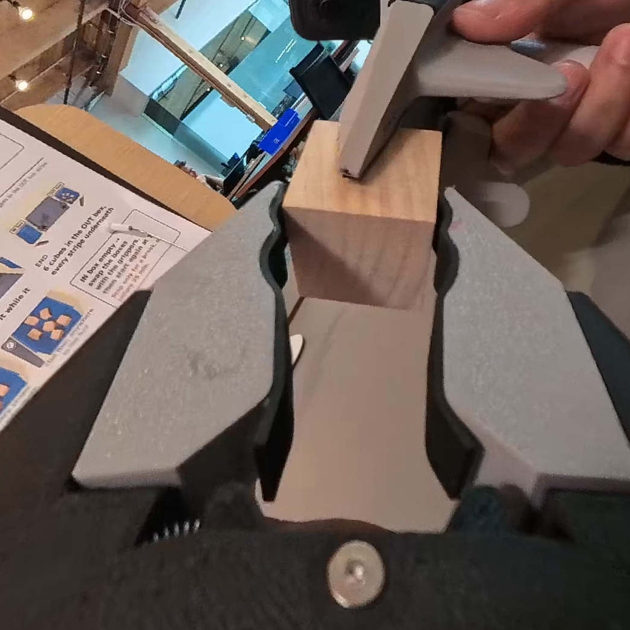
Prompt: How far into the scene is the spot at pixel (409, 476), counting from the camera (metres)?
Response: 0.259

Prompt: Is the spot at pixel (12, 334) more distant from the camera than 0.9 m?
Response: Nope

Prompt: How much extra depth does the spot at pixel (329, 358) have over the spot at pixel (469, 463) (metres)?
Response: 0.351

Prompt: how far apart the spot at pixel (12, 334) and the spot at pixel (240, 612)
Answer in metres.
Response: 0.401

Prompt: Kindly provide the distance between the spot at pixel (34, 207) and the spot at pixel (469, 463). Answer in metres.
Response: 0.444

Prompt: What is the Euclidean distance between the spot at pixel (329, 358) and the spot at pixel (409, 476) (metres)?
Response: 0.175

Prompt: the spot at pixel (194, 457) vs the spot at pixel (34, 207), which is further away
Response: spot at pixel (34, 207)

